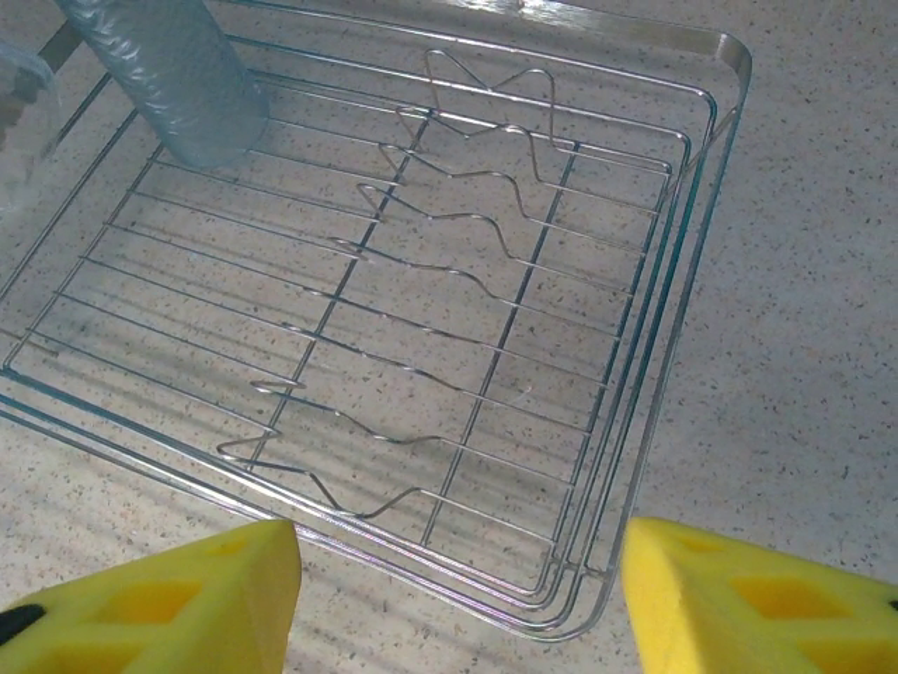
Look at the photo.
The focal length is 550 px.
lateral delta fingertips to the dish rack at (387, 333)
(A) right by 1.7 inches (B) left by 1.7 inches
B
